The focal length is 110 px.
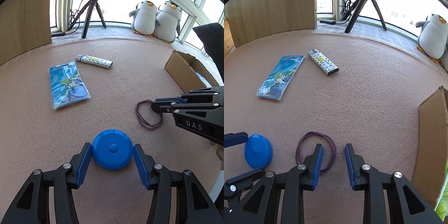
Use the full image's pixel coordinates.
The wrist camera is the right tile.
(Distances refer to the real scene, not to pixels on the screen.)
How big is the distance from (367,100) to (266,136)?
0.16m

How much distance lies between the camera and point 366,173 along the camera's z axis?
0.07 metres

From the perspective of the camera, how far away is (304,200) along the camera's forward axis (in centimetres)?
9.4

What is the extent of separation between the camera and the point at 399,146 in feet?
0.40

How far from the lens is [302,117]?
0.14 metres

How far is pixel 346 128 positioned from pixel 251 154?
13.7cm

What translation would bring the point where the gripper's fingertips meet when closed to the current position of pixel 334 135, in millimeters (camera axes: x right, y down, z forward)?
(0, -17, 4)

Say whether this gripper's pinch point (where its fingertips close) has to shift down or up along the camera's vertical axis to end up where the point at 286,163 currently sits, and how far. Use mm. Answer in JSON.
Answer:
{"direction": "down", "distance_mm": 20}

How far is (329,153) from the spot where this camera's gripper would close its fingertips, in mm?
9

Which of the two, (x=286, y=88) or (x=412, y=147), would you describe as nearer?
(x=412, y=147)

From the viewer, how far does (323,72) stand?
17.4 cm

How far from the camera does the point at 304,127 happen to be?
13.4cm

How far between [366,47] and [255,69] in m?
0.28

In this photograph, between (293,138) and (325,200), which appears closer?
(325,200)

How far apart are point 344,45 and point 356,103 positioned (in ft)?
0.53

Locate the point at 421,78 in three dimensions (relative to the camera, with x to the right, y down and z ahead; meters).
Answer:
(0.199, -0.082, 0.181)

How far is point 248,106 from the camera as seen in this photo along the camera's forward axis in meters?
0.15

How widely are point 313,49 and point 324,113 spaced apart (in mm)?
167

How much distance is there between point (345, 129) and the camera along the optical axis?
13.3 centimetres

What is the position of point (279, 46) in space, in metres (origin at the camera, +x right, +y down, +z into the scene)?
(-0.158, -0.191, 0.231)

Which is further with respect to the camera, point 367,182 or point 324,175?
point 324,175

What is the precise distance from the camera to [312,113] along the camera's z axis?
142mm

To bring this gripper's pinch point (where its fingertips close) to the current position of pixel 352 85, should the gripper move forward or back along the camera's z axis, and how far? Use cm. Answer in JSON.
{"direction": "forward", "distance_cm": 3.7}

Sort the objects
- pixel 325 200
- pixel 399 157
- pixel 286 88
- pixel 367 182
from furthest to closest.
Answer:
1. pixel 286 88
2. pixel 399 157
3. pixel 325 200
4. pixel 367 182

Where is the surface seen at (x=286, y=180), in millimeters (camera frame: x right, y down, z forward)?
(-34, 46, 56)

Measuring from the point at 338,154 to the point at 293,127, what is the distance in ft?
0.23

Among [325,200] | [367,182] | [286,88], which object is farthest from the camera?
[286,88]
